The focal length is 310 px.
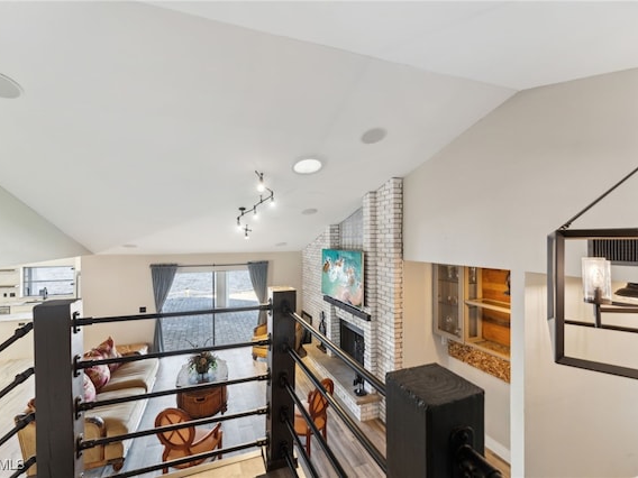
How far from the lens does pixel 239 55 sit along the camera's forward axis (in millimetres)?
1819

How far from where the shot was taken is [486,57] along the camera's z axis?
193 cm

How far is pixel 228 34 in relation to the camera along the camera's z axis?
1.68 meters

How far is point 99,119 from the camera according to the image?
6.95 feet

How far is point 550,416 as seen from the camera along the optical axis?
2.68m

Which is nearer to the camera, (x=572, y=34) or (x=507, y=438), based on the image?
(x=572, y=34)

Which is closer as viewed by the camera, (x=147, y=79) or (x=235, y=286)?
(x=147, y=79)

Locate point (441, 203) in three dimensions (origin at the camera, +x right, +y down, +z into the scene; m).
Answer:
(1.34, -0.39, 3.44)

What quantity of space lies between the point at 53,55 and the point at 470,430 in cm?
244

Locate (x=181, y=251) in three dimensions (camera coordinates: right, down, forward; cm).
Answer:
(-279, 26, 612)

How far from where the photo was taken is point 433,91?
2422mm

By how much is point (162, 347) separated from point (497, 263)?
649 centimetres

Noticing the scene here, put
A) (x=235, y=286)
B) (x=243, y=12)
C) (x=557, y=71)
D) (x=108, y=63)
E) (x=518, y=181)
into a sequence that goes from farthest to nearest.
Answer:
1. (x=235, y=286)
2. (x=518, y=181)
3. (x=557, y=71)
4. (x=108, y=63)
5. (x=243, y=12)

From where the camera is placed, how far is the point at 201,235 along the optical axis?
502 cm

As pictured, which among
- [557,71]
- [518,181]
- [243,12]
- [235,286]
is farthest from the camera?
[235,286]

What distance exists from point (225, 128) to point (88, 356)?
4.01 meters

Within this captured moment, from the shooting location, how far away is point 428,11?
4.62 ft

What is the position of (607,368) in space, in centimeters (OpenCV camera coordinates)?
(112, 51, 126)

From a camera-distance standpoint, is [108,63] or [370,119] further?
[370,119]

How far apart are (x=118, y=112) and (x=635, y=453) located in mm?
5144

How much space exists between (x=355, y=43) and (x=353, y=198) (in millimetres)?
2784

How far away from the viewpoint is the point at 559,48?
1801mm

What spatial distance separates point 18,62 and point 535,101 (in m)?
3.50
